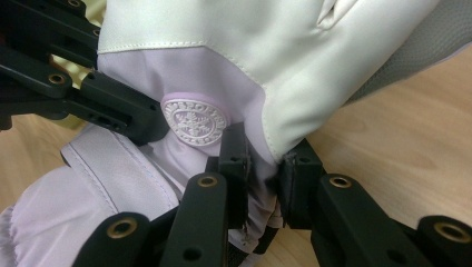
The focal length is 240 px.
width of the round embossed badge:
0.022 meters
